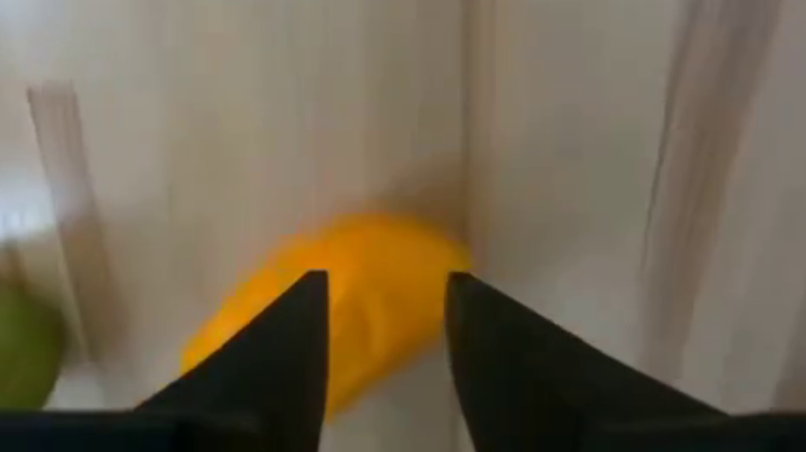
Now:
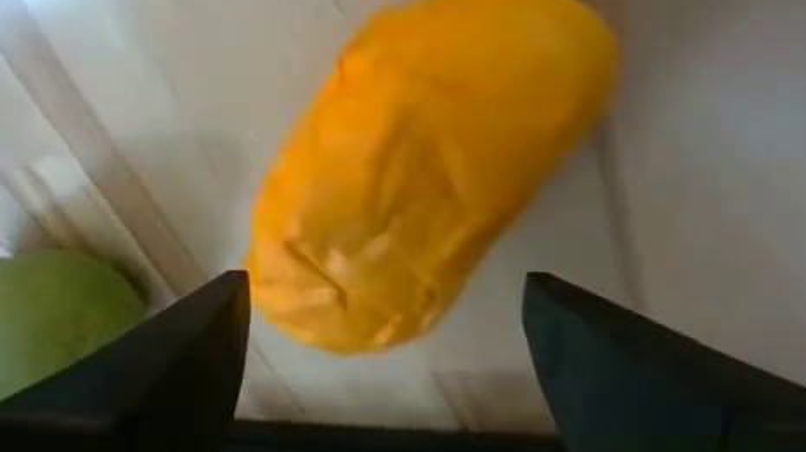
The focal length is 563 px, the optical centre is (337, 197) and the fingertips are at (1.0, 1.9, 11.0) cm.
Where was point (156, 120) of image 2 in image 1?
[145, 201]
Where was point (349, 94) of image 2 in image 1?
[322, 260]
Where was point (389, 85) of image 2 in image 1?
[352, 270]
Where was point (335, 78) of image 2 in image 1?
[317, 244]
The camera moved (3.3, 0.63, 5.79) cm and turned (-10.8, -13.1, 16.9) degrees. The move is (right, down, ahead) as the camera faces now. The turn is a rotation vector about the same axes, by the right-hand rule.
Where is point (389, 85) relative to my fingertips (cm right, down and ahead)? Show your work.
Same point in image 1: (352, 270)
Lens distortion: small
Without the rotation = (352, 270) rotated by (10.8, 13.1, -16.9) degrees = (488, 138)
Disparity in x = 488 - 389 = 99 px
Pixels from centre = 488 - 337 = 151 px
Depth = (focal length × move right - pixels from centre × move ahead) / disparity = (563 × 3.3 - 151 × 5.79) / 99 = (1857.9 - 874.29) / 99 = 983.61 / 99 = 9.9 cm
Right of the camera = (x - centre x) × depth / focal length = (389 - 337) × 9.9 / 563 = 0.9 cm
Down from the camera = (y - centre y) × depth / focal length = (85 - 197) × 9.9 / 563 = -2.0 cm
From the fingertips = (right, down, depth) - fingertips = (0.9, -2.0, 9.9) - (1.0, 1.9, 11.0) = (-0.1, -3.9, -1.1) cm
Between the fingers? no
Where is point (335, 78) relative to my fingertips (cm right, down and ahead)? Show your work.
Same point in image 1: (317, 244)
Lens distortion: small
Without the rotation = (317, 244) rotated by (10.8, 13.1, -16.9) degrees = (445, 123)
Disparity in x = 445 - 335 = 110 px
Pixels from centre = 445 - 337 = 108 px
Depth = (focal length × move right - pixels from centre × move ahead) / disparity = (563 × 3.3 - 108 × 5.79) / 110 = (1857.9 - 625.32) / 110 = 1232.58 / 110 = 11.2 cm
Right of the camera = (x - centre x) × depth / focal length = (335 - 337) × 11.2 / 563 = 0.0 cm
Down from the camera = (y - centre y) × depth / focal length = (78 - 197) × 11.2 / 563 = -2.4 cm
From the fingertips = (right, down, depth) - fingertips = (0.0, -2.4, 11.2) - (1.0, 1.9, 11.0) = (-1.0, -4.3, 0.2) cm
Between the fingers? no
